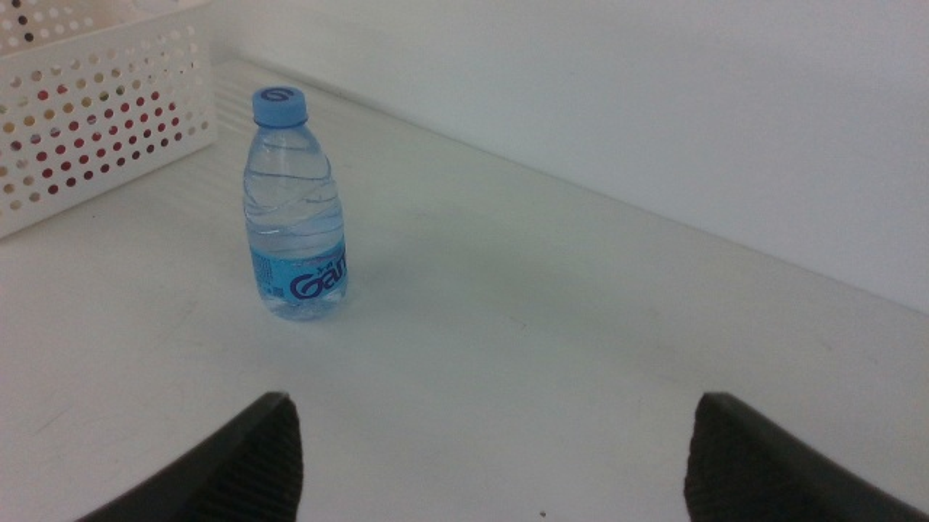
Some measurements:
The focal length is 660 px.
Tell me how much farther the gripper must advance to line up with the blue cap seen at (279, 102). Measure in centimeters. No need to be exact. 30 cm
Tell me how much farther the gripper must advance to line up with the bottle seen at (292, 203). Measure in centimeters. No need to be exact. 31 cm
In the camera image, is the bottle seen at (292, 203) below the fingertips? no
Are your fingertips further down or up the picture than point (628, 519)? up
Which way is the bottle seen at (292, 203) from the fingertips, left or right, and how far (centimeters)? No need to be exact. left by 12 cm
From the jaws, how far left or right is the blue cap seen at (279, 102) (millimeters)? left by 119 mm
